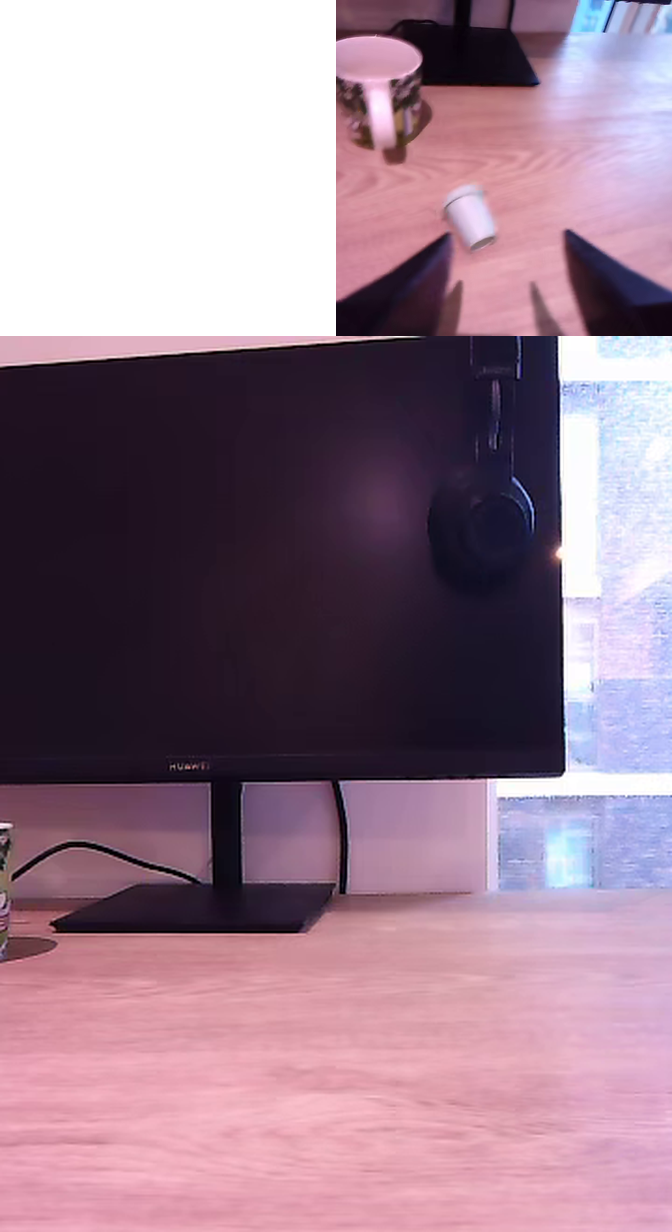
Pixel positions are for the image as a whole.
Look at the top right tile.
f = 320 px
From the viewpoint of this photo, the capsule at column 470, row 217 is 9 inches away.
The estimated distance from the cup at column 374, row 91 to the capsule at column 470, row 217 is 5 inches.
Depth comparison of the cup at column 374, row 91 and the point at column 482, row 305: the farther is the cup at column 374, row 91.
Behind the point at column 604, row 259, at a greater camera distance, sits the point at column 532, row 101, by 12 inches.
Measured in 3D, the distance from the point at column 506, row 70 to the point at column 436, row 12 is 7 inches.
The Euclidean distance from the point at column 612, row 287 to the point at column 532, row 101 measures 14 inches.
The range from the camera to the point at column 506, row 70 is 18 inches.
The photo places the point at column 436, row 12 at a depth of 20 inches.
